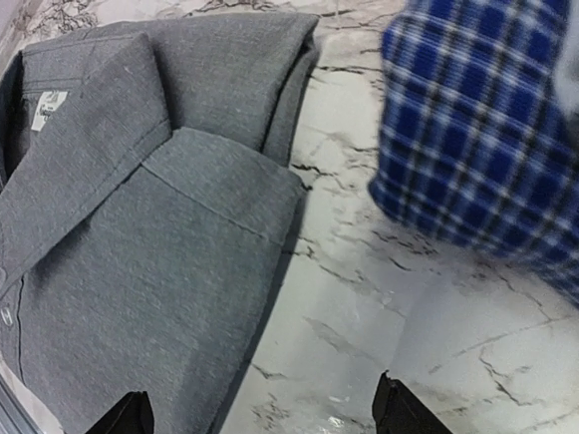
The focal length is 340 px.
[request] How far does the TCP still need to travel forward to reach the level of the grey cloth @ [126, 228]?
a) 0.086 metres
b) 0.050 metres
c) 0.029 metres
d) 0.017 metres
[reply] b
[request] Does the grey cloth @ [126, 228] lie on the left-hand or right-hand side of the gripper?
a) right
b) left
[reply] b
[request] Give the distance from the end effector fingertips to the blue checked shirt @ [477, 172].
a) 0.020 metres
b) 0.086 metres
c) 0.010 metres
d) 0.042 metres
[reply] b
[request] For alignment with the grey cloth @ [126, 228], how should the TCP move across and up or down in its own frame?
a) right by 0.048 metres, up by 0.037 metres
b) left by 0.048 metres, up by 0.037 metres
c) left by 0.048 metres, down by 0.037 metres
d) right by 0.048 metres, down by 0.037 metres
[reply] b
